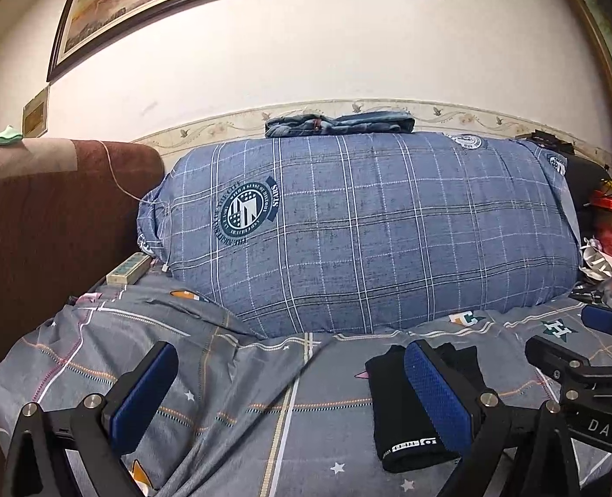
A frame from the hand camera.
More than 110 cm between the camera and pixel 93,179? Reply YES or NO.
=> NO.
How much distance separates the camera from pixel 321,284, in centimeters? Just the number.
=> 55.5
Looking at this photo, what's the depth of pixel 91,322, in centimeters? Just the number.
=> 32.9
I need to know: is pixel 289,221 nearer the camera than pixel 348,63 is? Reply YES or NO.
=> YES.
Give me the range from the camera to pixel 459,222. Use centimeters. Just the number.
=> 55.7
